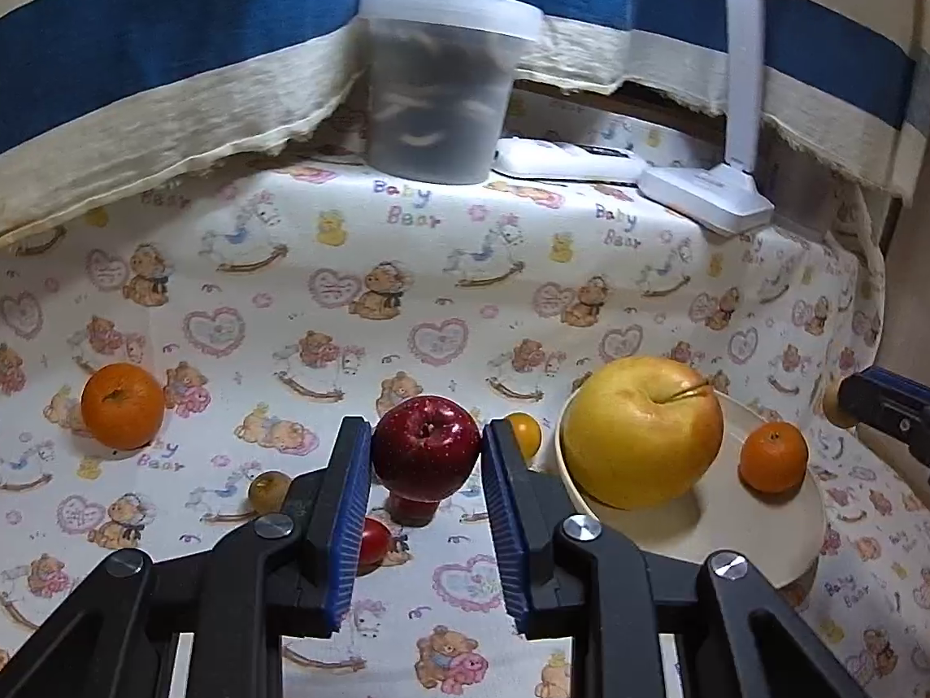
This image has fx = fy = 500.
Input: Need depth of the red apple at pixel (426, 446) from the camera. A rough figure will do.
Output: 11 centimetres
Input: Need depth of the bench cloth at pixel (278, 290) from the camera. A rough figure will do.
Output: 26 centimetres
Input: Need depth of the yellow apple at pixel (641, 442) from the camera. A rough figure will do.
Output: 21 centimetres
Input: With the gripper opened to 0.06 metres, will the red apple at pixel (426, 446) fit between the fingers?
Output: Yes
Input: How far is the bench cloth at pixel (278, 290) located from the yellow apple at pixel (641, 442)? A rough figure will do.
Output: 20 centimetres
